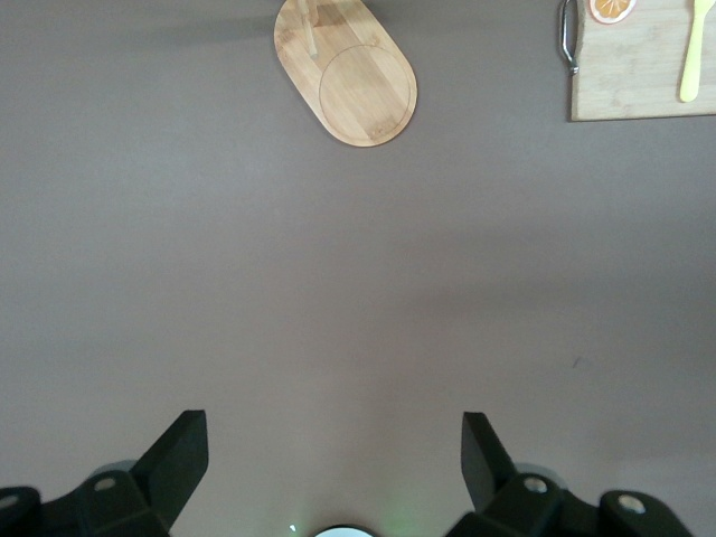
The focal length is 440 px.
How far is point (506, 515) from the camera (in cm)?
9.4
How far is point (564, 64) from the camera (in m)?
0.575
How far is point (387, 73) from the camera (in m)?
0.565
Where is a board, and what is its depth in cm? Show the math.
Position in the image: (359, 84)
Edge pixels: (302, 96), (388, 35)
Apparent size = √((388 − 302)² + (96 − 35)²) = 105 px
Physical size ≈ 13.6 cm
Depth = focal length × physical size / apparent size = 440 × 13.6 / 105 = 57.0 cm
